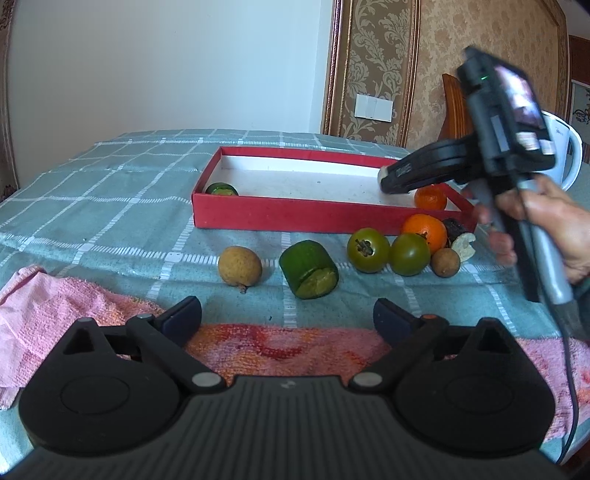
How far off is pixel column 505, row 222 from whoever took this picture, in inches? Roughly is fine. Roughly 7 in.
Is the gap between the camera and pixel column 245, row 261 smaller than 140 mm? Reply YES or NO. NO.
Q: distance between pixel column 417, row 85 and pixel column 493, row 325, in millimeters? About 1241 mm.
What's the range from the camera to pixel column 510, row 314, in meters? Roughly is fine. 0.16 m, roughly.
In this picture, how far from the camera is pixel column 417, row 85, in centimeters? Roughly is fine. 98 cm or so.
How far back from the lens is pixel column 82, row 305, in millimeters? Roughly 123 mm.
